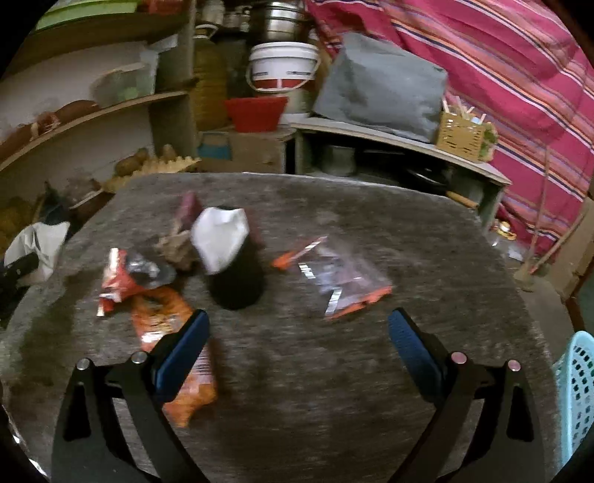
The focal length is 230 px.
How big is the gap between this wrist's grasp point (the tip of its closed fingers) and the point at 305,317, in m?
0.065

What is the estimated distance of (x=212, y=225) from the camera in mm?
168

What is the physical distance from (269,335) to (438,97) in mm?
815

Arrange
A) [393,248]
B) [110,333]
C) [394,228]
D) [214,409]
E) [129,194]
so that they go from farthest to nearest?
[129,194] → [394,228] → [393,248] → [110,333] → [214,409]

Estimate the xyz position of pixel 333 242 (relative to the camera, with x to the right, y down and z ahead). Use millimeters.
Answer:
(43, -2, 271)

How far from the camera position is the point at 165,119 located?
67.7 cm

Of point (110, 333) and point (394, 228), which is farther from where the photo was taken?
point (394, 228)

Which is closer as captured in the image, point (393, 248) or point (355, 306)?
point (355, 306)

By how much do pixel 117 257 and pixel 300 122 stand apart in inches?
29.32

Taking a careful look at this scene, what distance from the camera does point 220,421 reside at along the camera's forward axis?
0.114 m

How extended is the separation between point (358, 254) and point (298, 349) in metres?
0.132

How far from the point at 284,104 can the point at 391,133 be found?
15.13 inches

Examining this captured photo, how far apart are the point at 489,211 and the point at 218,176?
840mm

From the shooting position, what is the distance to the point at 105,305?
0.525 ft

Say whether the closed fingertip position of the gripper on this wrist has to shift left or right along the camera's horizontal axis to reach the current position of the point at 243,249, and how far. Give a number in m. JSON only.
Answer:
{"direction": "left", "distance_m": 0.038}

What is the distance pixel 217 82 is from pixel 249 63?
0.607 feet

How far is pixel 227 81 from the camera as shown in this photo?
770 millimetres

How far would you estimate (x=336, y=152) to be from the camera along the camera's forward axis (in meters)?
0.784

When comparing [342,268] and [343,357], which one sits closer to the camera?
[343,357]

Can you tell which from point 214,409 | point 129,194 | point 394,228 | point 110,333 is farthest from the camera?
point 129,194

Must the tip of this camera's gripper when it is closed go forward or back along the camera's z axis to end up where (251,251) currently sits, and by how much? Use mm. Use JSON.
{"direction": "forward", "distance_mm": 40}

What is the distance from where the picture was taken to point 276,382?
0.142m

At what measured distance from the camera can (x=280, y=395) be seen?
134mm

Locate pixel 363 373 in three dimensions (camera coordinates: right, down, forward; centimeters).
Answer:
(4.9, 9.7, 14.6)

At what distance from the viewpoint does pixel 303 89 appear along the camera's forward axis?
2.612 ft

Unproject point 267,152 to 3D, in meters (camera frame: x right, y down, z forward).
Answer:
(-0.091, -0.275, 0.648)

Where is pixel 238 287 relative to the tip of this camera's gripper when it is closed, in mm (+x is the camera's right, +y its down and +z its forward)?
(-46, -4, 37)
